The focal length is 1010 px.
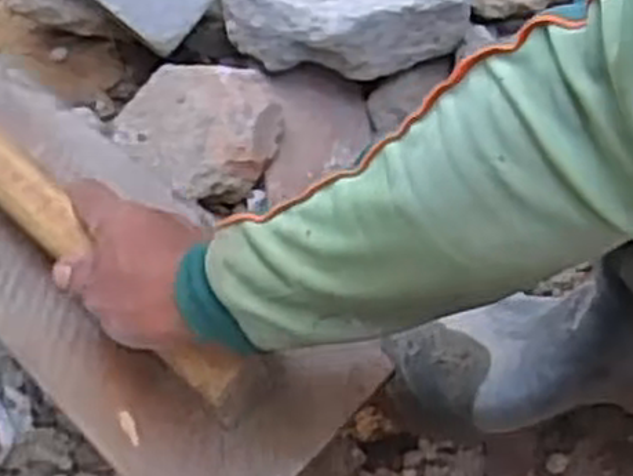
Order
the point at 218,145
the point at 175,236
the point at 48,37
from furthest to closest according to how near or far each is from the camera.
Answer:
1. the point at 48,37
2. the point at 218,145
3. the point at 175,236

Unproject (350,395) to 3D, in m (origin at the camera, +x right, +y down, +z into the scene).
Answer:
(0.022, 0.095, 0.623)

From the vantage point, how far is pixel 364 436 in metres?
0.723

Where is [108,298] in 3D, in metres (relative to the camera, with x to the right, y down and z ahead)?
(-0.106, 0.030, 0.546)

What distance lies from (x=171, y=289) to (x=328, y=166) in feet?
1.145

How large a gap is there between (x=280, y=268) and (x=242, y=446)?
0.155 metres

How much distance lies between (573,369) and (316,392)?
6.52 inches

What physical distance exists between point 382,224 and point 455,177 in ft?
0.156

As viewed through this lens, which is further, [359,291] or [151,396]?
[151,396]

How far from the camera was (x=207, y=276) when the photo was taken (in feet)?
1.686

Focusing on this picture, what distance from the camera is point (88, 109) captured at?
94.0 centimetres

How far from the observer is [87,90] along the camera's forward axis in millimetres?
946

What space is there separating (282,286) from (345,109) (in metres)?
0.421

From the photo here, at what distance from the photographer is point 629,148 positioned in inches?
14.75

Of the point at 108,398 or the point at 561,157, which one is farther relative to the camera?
the point at 108,398

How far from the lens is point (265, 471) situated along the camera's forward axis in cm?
59.4

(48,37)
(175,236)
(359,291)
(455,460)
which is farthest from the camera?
(48,37)

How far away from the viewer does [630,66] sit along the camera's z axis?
34.0 centimetres

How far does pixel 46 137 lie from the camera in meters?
0.723

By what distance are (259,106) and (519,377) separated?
1.061 ft

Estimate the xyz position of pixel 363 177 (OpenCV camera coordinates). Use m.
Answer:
(0.021, -0.028, 0.462)

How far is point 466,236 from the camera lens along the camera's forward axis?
437 mm

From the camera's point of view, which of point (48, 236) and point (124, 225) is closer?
point (124, 225)
